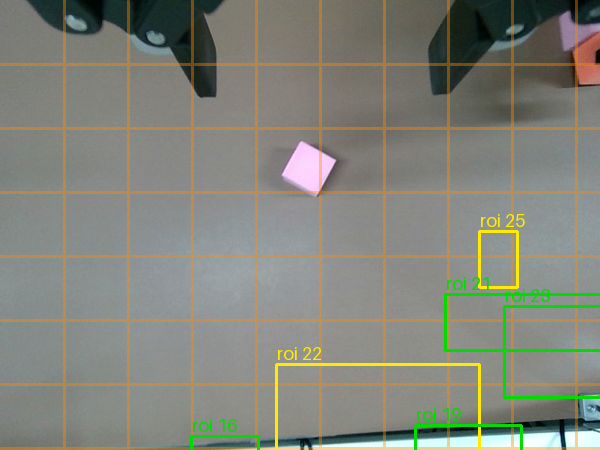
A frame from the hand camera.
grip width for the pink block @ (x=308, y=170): 6 cm
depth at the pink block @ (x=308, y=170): 55 cm
